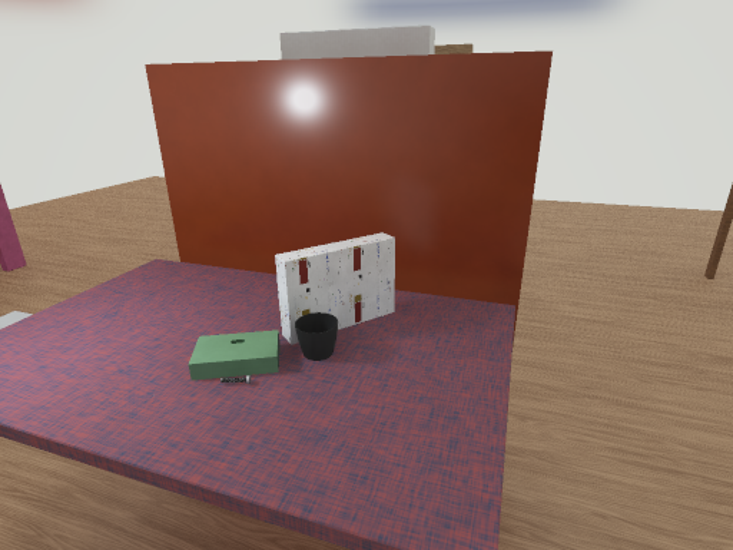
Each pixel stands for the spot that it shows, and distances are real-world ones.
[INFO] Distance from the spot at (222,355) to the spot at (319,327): 19.0 centimetres
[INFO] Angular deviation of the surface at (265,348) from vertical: 90°
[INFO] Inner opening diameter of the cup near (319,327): 7.9 centimetres
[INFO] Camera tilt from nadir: 68°
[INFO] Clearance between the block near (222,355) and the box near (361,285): 1.8 centimetres
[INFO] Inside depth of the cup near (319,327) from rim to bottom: 6.2 centimetres
